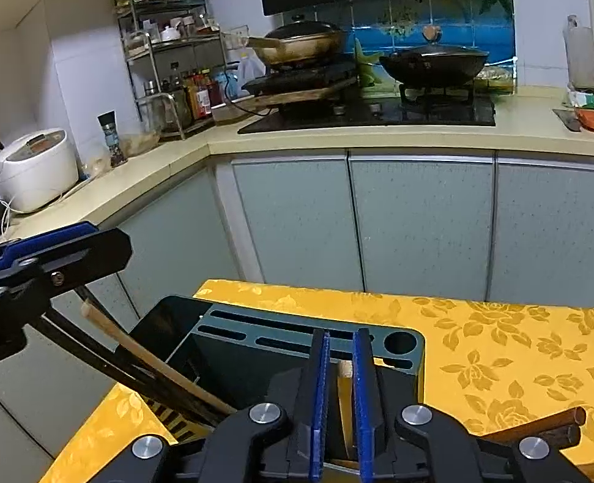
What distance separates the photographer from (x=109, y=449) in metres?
0.347

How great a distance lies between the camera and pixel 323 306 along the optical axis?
0.505 meters

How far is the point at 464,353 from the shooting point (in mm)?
379

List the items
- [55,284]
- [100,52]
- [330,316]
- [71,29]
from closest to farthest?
1. [55,284]
2. [330,316]
3. [71,29]
4. [100,52]

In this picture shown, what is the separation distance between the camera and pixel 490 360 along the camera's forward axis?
1.177ft

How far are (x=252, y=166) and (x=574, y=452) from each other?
1.008 m

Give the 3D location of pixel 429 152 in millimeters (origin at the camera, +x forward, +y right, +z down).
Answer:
(830, 307, -212)

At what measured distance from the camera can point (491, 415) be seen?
299 millimetres

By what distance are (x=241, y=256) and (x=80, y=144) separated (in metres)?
0.684

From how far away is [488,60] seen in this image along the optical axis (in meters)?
1.086

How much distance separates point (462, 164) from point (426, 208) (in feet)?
0.493

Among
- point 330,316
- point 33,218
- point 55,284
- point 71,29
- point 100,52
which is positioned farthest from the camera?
point 100,52

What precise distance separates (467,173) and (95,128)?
1.162m

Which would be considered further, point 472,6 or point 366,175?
point 472,6

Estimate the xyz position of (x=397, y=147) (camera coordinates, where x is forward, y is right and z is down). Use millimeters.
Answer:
(861, 236, -225)

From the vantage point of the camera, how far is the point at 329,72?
3.343 ft

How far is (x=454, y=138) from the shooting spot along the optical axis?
782 millimetres

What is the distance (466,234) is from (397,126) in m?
0.325

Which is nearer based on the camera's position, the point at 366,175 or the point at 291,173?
the point at 366,175

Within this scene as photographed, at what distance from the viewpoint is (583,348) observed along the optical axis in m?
0.327

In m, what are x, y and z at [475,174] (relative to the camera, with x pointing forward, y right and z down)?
(0.799, 0.412, -0.159)

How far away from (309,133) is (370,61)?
1.877 ft

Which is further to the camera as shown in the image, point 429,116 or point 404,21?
point 404,21
